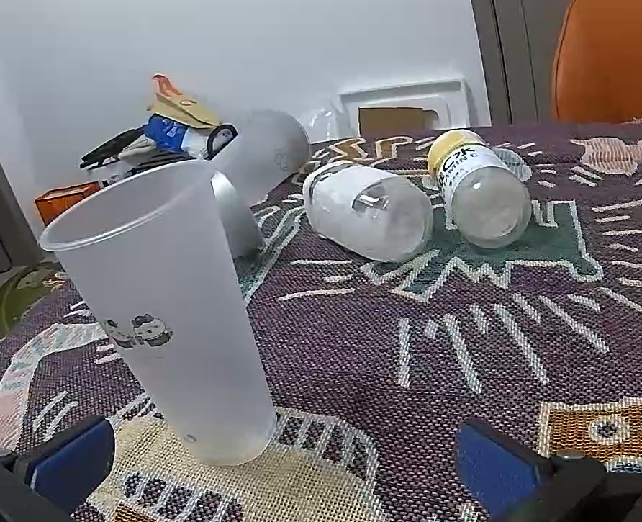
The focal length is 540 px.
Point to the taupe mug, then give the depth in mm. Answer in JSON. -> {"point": null, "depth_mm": null}
Locate a yellow-capped bottle with one point. Answer in JSON. -> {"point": [477, 191]}
At which pixel can you see a white-labelled bottle, and how far away, in mm? Answer in JSON. -> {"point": [365, 209], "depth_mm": 390}
In this picture, how far from the camera is the spot at pixel (226, 441) in mm? Answer in JSON. -> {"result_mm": 264}
